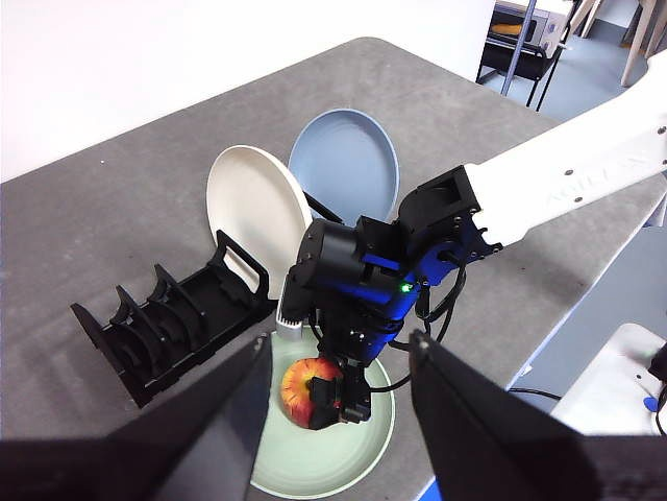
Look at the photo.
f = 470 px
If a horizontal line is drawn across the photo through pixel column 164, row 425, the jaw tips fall above it.
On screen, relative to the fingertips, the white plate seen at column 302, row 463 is lower.
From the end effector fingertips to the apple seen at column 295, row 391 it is 37.2 centimeters.
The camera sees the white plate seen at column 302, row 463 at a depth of 49.2 centimeters.
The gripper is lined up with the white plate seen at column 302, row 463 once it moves 4.0 centimeters to the left and 30.7 centimeters down.
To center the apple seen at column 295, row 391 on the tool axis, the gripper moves 4.7 centimeters to the left and 23.1 centimeters down.
